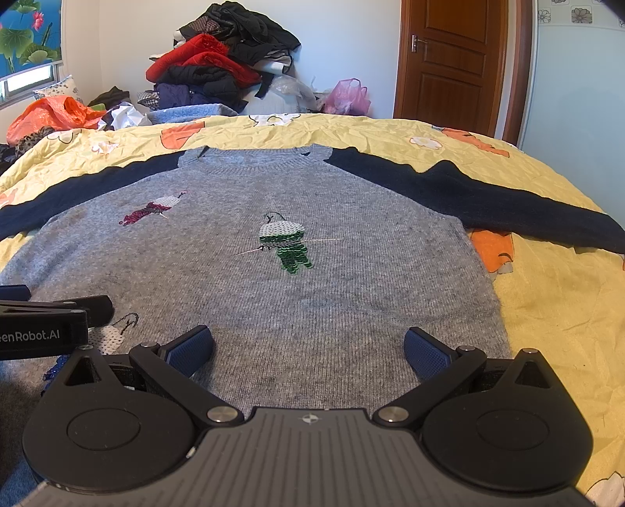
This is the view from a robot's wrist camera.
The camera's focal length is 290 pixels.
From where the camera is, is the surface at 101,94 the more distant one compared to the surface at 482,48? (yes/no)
yes

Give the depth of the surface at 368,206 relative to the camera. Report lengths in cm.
25.3

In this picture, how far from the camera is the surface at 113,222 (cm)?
23.6

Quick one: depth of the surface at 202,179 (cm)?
30.5

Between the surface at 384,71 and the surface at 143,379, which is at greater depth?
surface at 384,71

